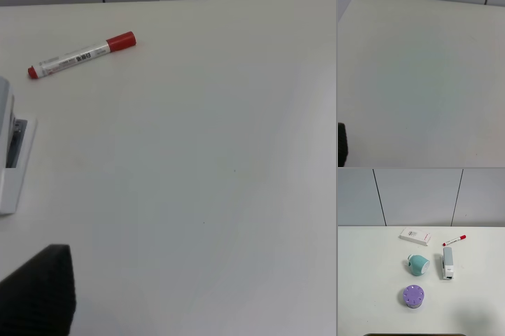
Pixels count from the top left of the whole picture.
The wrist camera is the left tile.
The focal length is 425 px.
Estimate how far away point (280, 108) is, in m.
0.526
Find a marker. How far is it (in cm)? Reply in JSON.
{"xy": [82, 53], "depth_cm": 55.8}
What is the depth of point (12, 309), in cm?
8.5
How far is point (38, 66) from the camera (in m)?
0.536
